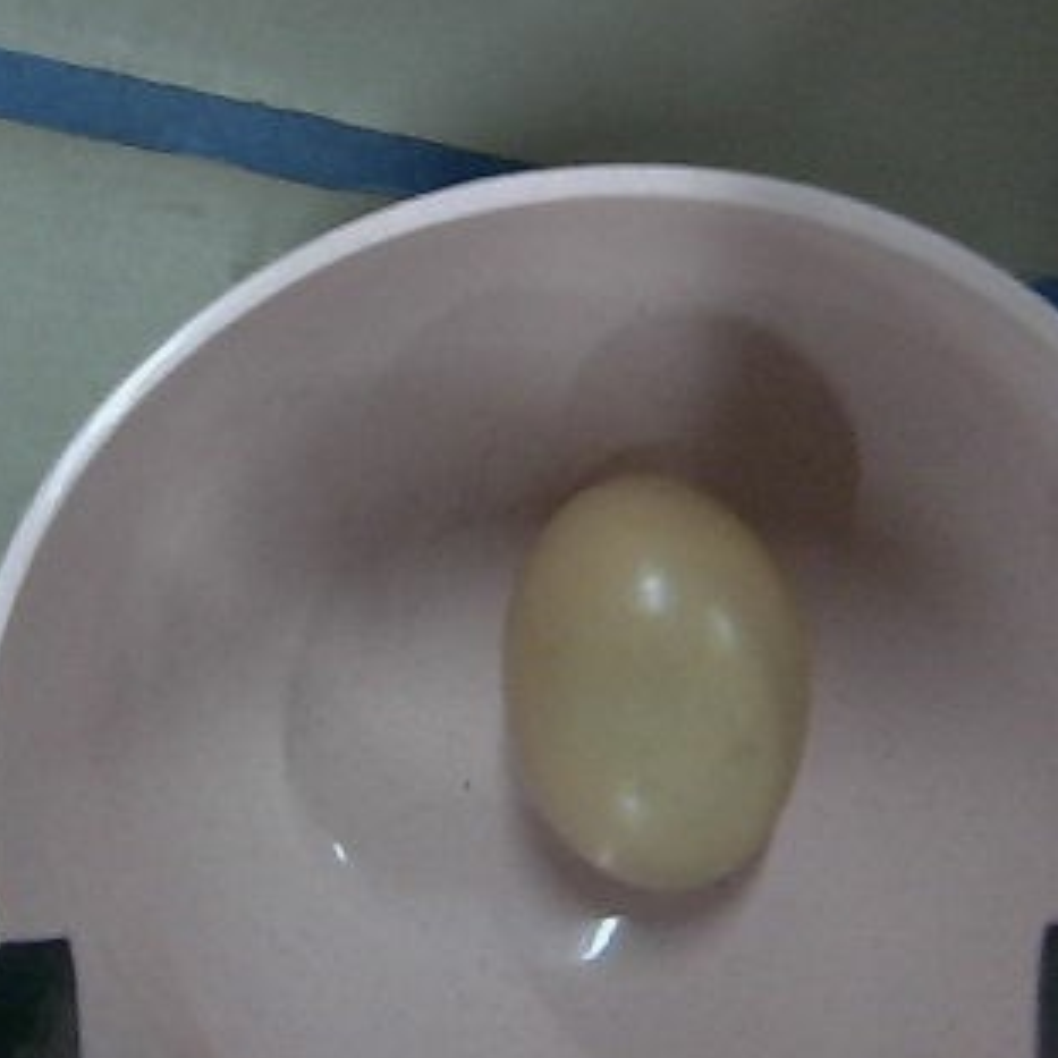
Going by the image alone, is the bowl at x=365, y=1001 on the right or the left of the egg?
Answer: left
Is the egg too wide for a 61 mm grip?
Answer: nope
For the bowl at x=365, y=1001 to reach the egg, which vertical direction in the image does it need to move?
Answer: up
